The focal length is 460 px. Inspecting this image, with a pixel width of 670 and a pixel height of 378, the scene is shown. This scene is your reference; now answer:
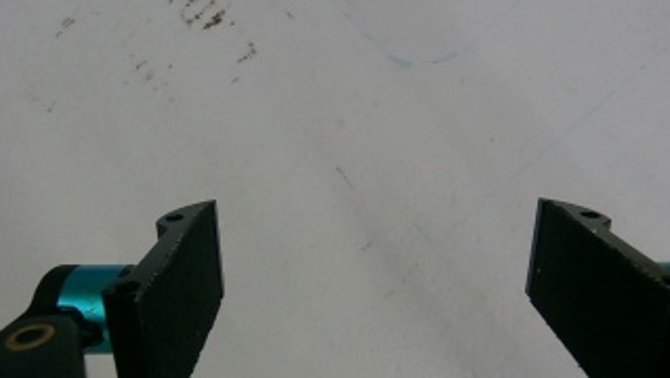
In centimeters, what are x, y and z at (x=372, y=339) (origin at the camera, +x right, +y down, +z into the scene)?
(2.0, 7.8, 23.5)

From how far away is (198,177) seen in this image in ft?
0.875

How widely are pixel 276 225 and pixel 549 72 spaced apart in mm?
172

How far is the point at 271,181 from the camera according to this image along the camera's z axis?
260 millimetres

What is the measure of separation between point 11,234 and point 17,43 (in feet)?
0.427

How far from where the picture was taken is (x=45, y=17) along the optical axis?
0.305 metres

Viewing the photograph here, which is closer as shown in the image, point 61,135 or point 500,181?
point 500,181

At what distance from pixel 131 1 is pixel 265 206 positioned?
0.551 ft

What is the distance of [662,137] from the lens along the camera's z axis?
0.239 metres

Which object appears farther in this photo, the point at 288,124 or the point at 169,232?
the point at 288,124

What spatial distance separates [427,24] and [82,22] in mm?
223

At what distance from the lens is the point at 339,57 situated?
27.0 centimetres

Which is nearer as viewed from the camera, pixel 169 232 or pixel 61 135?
pixel 169 232

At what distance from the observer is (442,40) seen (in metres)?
0.265

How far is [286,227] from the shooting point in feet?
0.831

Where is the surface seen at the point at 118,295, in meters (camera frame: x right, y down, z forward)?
(-0.031, 0.015, 0.064)

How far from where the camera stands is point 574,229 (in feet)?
0.288

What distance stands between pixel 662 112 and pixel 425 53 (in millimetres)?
128

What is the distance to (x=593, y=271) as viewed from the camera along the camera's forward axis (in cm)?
8.2

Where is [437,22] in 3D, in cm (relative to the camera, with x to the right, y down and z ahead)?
(5.9, -9.7, 26.7)

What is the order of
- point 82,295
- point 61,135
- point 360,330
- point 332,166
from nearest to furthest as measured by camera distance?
1. point 82,295
2. point 360,330
3. point 332,166
4. point 61,135

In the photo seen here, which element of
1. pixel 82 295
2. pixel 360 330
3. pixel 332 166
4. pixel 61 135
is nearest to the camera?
pixel 82 295

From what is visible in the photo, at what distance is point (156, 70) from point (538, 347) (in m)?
0.268
